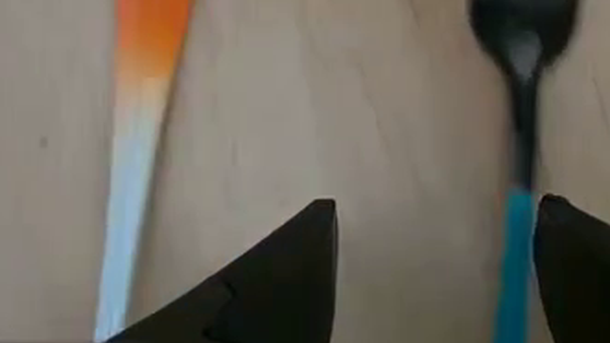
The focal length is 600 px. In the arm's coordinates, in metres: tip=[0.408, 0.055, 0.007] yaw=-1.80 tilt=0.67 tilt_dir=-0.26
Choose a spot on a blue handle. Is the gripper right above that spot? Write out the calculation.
Blue handle: at (511, 308)
Spot straight below the gripper: (434, 230)
Offset right in the image ≈ 0.015 m
Offset up in the image ≈ -0.016 m
Image right, in the arm's axes = (cos(yaw), sin(yaw)) = (cos(-1.80), sin(-1.80)) = (-0.227, -0.974)
Image up, in the arm's axes = (-sin(yaw), cos(yaw)) = (0.974, -0.227)
Move = offset right × image right + offset up × image up = 0.015 × (-0.227, -0.974) + (-0.016) × (0.974, -0.227) = (-0.019, -0.011) m
Goal = tip + move = (0.408, 0.055) + (-0.019, -0.011) = (0.389, 0.044) m
Distance to move = √((-0.019)² + (-0.011)²) = 0.022 m
Lined up (within 0.02 m)? 0.022 ≥ 0.02, so no
